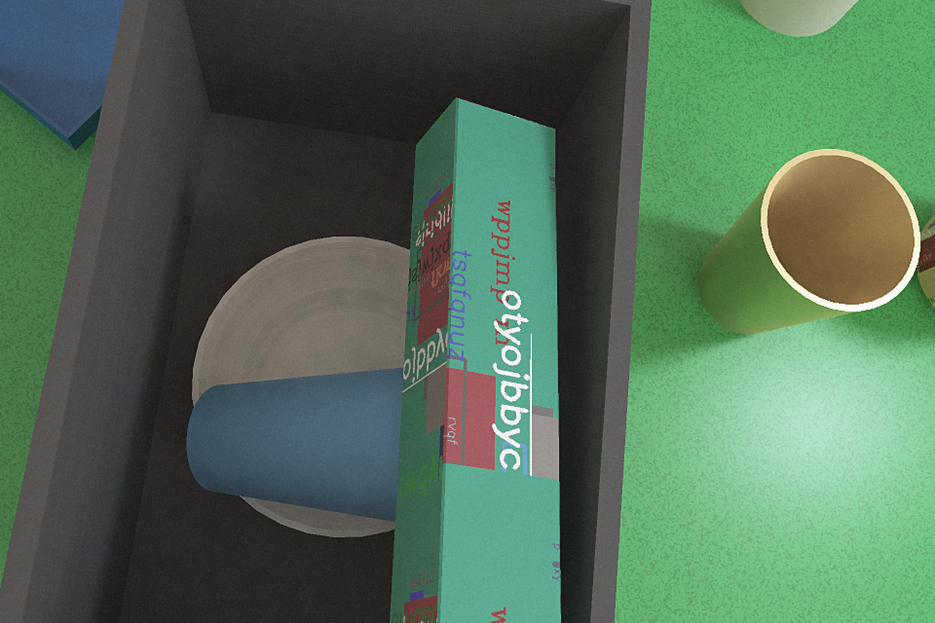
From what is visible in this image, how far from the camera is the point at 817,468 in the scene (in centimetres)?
53.5

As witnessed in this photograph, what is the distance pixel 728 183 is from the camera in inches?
22.33

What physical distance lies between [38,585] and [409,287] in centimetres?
17.0

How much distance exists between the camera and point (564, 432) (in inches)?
15.89

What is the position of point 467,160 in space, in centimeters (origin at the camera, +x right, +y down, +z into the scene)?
(0.0, -5.9, 37.6)

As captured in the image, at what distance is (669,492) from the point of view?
0.519m

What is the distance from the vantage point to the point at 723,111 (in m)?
0.578

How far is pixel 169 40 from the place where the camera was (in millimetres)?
403

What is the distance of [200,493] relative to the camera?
1.576ft

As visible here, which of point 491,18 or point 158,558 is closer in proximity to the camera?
point 491,18

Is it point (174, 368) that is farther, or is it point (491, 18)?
point (174, 368)

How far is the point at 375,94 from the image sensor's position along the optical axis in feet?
1.599

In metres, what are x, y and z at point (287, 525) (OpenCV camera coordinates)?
(-0.084, 0.099, 0.450)

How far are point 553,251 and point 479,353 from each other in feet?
0.191

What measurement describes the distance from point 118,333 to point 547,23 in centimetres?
21.7

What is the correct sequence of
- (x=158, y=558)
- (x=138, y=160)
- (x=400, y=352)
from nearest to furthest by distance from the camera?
(x=138, y=160)
(x=158, y=558)
(x=400, y=352)

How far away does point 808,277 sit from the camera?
53.5cm

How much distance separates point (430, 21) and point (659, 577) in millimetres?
303

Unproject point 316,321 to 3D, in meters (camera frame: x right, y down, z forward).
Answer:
(-0.079, 0.005, 0.505)

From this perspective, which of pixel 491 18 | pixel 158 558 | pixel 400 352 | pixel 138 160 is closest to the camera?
pixel 138 160

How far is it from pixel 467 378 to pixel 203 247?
22.5 centimetres

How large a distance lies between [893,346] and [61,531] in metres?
0.450
